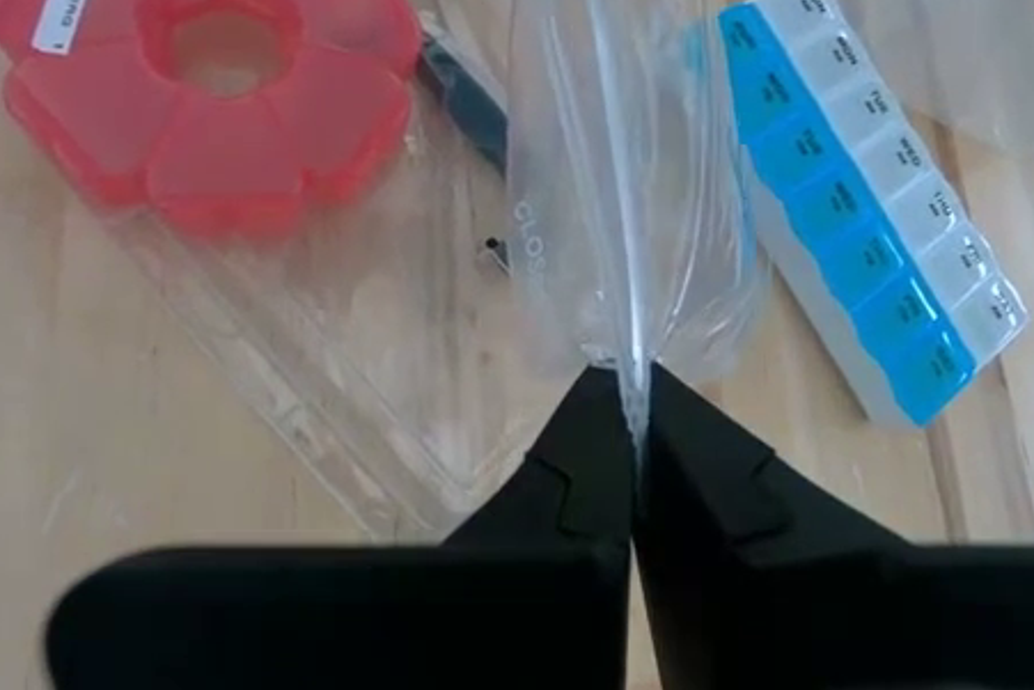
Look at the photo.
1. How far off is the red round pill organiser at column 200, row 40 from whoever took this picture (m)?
0.250 metres
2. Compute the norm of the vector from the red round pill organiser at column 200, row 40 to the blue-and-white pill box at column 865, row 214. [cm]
26.4 centimetres
